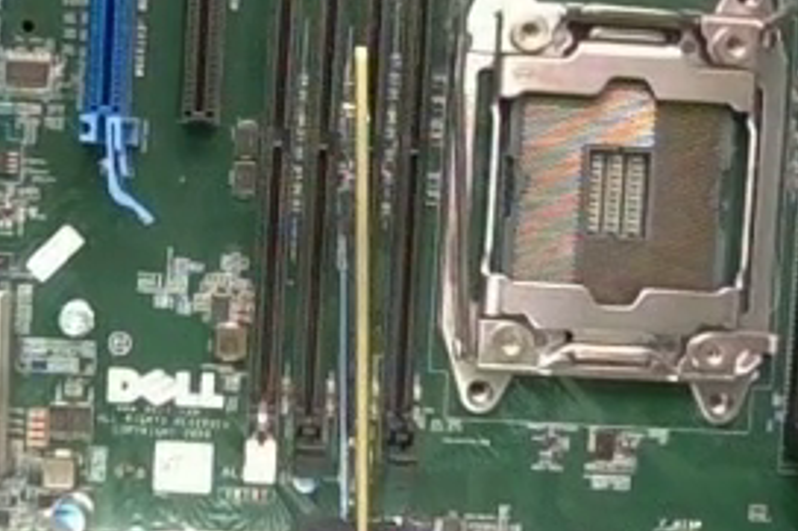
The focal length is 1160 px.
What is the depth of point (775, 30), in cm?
26.2
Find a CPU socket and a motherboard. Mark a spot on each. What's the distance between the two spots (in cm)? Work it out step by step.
CPU socket: at (617, 133), depth: about 26.2 cm
Motherboard: at (318, 33), depth: about 26.1 cm
Offset in the image plane: about 7.1 cm
Depth offset = 26.2 - 26.1 = 0.1 cm
Total distance = sqrt(offset in the image plane^2 + depth offset^2) = sqrt(7.1^2 + 0.1^2) = 7.1 cm
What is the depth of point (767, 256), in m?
0.265
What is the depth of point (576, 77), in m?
0.259
